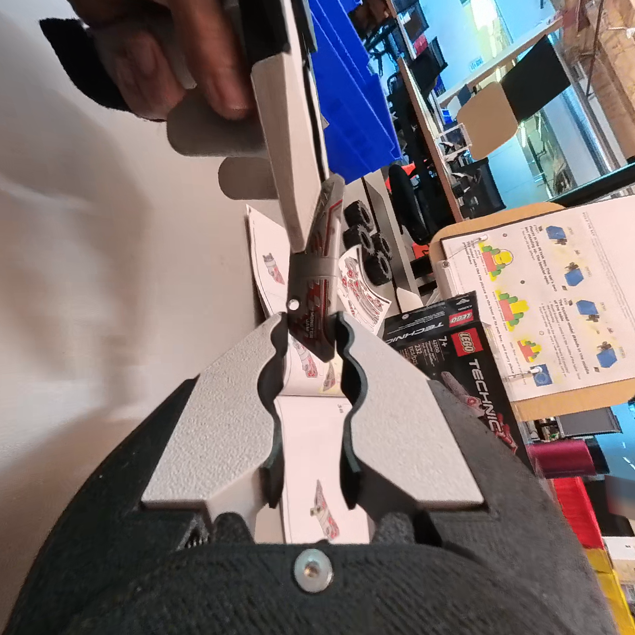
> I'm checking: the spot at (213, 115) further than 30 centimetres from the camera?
Nope.
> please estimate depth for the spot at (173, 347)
Approx. 20.8 centimetres.
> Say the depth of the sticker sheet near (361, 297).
Approx. 49.0 centimetres.
